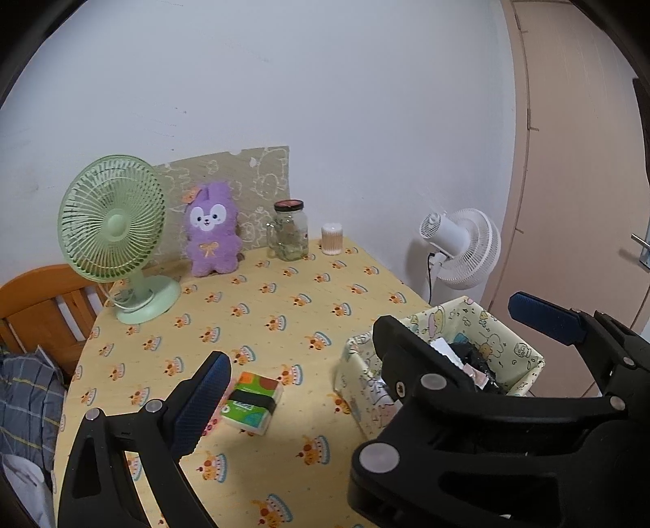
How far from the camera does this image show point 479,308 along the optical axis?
11.35 inches

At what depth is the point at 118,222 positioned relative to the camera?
27.6cm

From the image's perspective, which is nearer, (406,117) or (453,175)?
(406,117)

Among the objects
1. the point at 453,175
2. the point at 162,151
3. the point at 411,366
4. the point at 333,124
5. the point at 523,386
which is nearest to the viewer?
the point at 411,366

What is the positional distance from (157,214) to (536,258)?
1364mm

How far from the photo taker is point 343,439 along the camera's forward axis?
0.243 metres

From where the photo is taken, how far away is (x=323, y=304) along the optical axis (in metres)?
0.463

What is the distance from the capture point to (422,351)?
7.5cm

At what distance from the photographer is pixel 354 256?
25.03 inches

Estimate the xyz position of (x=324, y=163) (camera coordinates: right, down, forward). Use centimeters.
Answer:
(-0.9, -33.3, 63.8)

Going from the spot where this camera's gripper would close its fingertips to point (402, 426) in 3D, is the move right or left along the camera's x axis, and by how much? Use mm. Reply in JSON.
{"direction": "right", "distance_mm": 18}

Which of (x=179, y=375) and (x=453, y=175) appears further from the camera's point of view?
(x=453, y=175)

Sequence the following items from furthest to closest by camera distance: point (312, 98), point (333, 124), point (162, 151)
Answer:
point (333, 124) > point (312, 98) > point (162, 151)

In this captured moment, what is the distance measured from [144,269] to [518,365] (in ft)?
2.722

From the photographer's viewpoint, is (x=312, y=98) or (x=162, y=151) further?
(x=312, y=98)

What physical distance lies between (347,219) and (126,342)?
669 mm

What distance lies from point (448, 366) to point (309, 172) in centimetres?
66.4

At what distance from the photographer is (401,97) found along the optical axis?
0.598m

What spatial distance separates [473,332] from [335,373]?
19.8 centimetres

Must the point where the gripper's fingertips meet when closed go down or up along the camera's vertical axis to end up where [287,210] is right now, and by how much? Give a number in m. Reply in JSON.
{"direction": "up", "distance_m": 0.203}

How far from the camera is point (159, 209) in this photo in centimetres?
35.4

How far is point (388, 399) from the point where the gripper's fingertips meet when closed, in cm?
9.5

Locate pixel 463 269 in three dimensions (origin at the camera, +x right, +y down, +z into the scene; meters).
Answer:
(0.428, -0.046, 0.708)

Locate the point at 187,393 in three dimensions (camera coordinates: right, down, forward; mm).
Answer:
(-53, 41, 77)

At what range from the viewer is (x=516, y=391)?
0.579 ft

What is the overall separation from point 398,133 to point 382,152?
0.291ft

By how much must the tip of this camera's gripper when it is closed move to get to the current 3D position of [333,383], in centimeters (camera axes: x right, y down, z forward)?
(0.8, 9.7, 18.3)
